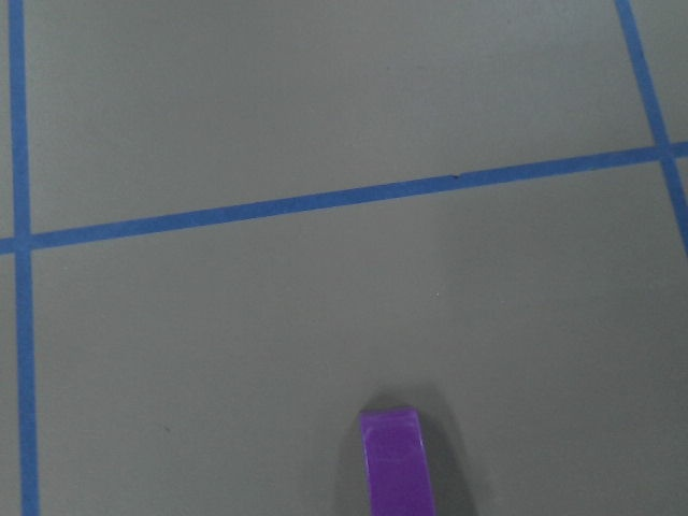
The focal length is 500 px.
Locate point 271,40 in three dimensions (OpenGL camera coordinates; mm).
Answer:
(-48, 144, -326)

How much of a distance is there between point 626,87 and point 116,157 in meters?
0.327

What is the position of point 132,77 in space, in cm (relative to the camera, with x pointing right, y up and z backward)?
(-13.6, 11.8, -32.1)

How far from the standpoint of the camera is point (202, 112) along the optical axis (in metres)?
0.317

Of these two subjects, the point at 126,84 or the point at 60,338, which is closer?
the point at 60,338

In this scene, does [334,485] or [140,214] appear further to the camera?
[140,214]

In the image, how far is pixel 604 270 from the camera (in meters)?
0.300

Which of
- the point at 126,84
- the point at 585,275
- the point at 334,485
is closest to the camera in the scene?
the point at 334,485

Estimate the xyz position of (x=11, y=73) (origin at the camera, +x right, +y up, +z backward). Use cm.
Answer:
(-21.5, 12.1, -32.1)

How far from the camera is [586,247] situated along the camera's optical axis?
0.992ft

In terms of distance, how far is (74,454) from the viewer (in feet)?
0.926

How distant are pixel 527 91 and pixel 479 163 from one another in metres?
0.058

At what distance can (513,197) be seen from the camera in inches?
12.12

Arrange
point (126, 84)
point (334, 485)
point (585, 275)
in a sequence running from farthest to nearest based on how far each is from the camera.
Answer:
point (126, 84) → point (585, 275) → point (334, 485)

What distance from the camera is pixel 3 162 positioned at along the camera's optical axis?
0.311 meters

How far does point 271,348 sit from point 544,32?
0.268 meters

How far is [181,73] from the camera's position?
32.2 cm

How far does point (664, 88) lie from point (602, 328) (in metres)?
0.162

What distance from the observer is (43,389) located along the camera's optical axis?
0.946 ft

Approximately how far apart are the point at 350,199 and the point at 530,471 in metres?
0.188

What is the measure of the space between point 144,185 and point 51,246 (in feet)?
0.218

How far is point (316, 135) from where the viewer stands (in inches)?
12.39

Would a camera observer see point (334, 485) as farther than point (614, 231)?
No
